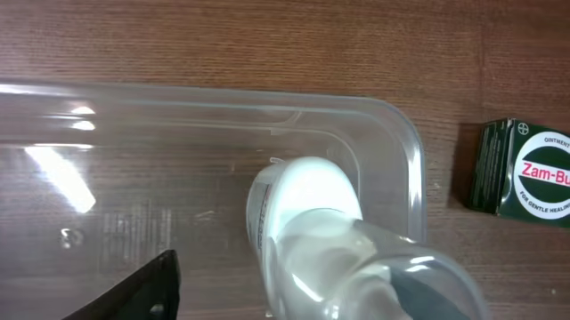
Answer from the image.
**Depth of the point at column 291, row 158 from the viewer? In inches, please. Use a full sentence.**
The distance between the lens and the point at column 291, row 158 is 7.4 in.

**how far the point at column 124, row 36 from the point at column 549, row 137
In inches, please. Use a full sentence.**
The 3D distance between the point at column 124, row 36 and the point at column 549, row 137 comes to 10.9 in.

**I'd like the distance from the camera to the point at column 223, row 35. In inches, please. Use a full sentence.**
The point at column 223, row 35 has a depth from the camera of 7.3 in.

**The point at column 220, row 36 is how far from the camera? In inches, please. Use a full sentence.**
The range from the camera to the point at column 220, row 36 is 7.3 in.

